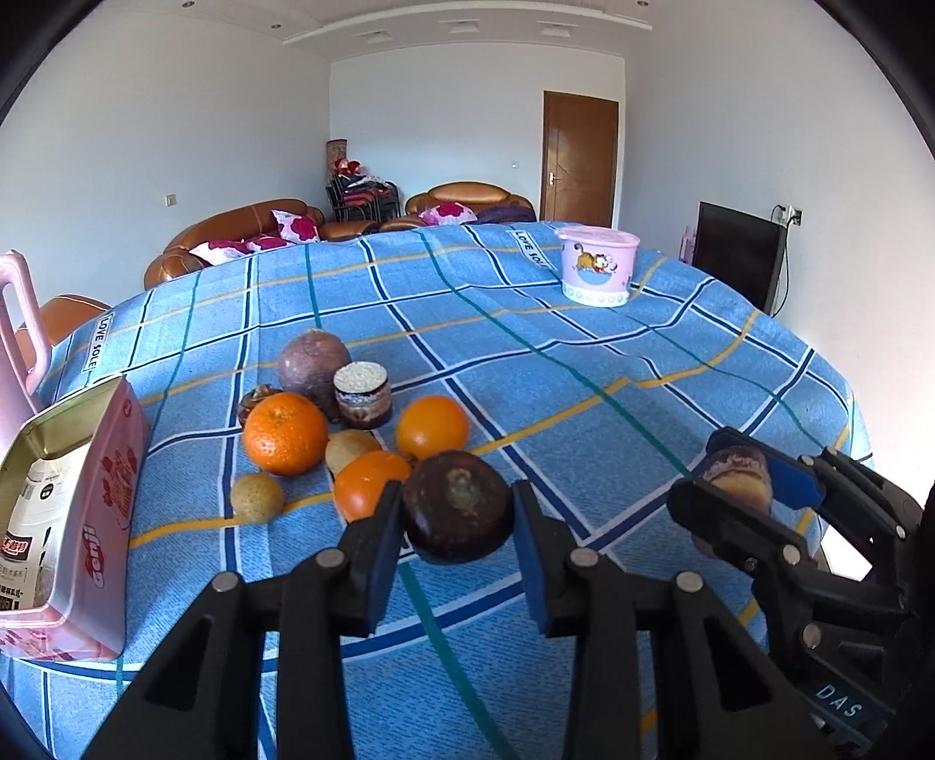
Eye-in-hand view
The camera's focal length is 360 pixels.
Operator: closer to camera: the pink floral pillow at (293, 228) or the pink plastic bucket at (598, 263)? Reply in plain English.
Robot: The pink plastic bucket is closer.
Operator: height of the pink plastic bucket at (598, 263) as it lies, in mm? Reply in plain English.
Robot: I'd say 76mm.
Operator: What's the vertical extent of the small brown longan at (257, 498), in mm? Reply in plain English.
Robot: Its top is 19mm up.
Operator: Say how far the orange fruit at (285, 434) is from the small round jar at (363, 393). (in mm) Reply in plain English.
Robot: Somewhere around 50mm.
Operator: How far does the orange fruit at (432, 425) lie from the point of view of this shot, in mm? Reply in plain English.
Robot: It's about 174mm away.
